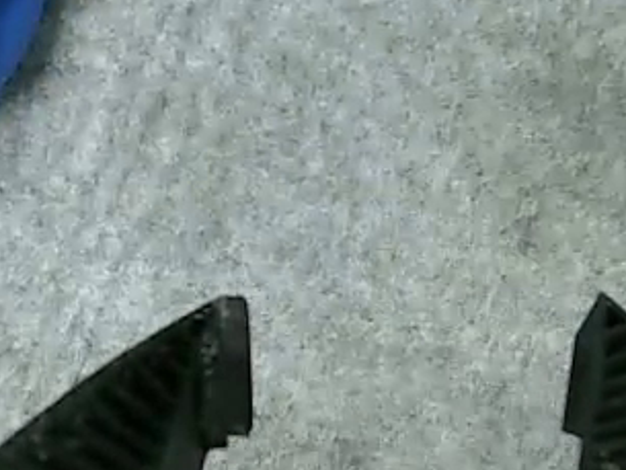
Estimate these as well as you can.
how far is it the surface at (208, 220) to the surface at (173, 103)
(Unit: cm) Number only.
2.7

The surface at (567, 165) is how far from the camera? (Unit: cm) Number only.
20.7

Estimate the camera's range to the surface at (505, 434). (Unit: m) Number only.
0.225

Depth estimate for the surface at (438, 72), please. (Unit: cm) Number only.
20.0

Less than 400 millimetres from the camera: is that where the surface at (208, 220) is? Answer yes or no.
Yes

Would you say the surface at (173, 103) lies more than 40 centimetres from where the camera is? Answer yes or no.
No

